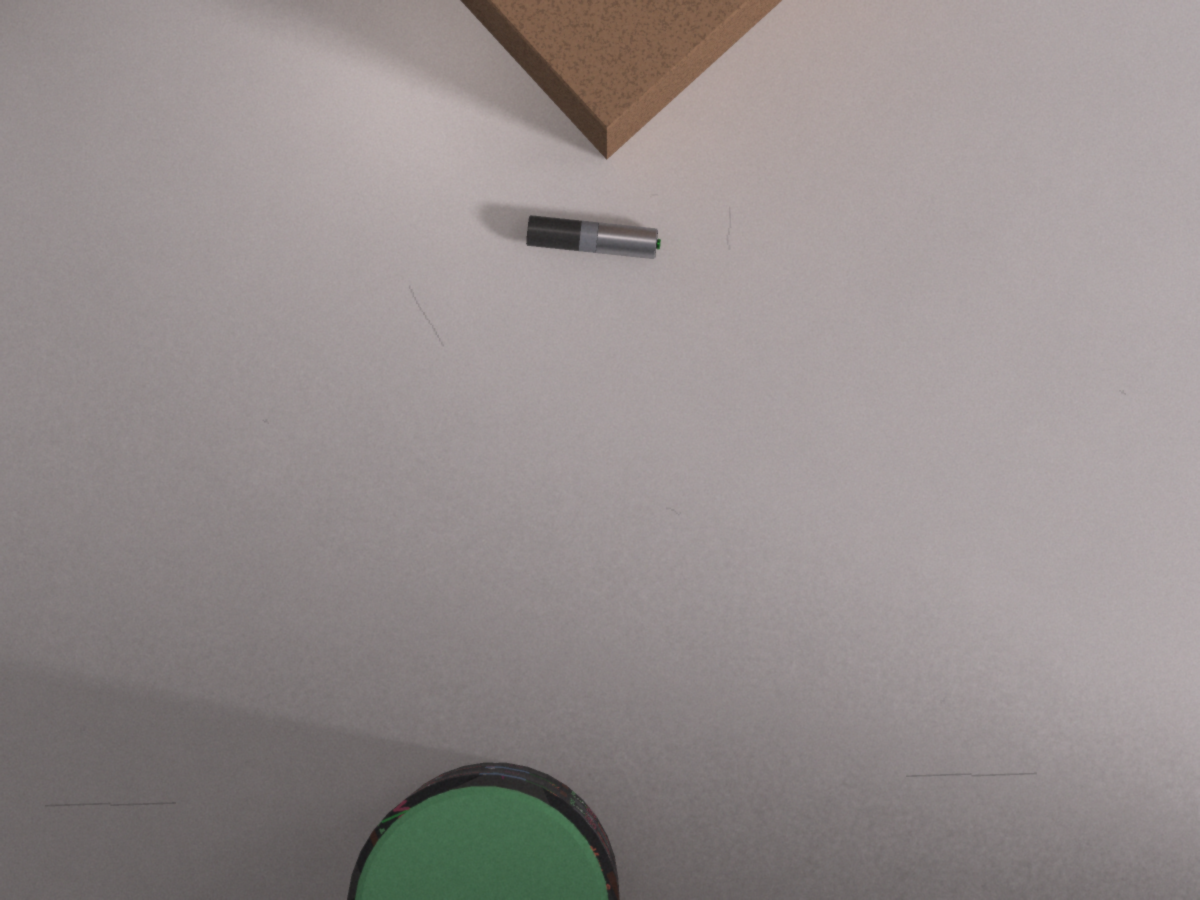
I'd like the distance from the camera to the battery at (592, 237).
1.31 m
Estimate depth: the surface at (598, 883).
1.17 m
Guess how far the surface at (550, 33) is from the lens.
1.25 m
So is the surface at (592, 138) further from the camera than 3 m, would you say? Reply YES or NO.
NO
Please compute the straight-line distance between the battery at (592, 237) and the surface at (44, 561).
0.22 m
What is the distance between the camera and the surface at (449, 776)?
1.22 m
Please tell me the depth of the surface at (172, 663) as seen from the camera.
1.31 m
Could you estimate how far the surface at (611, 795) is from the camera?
1.31 m
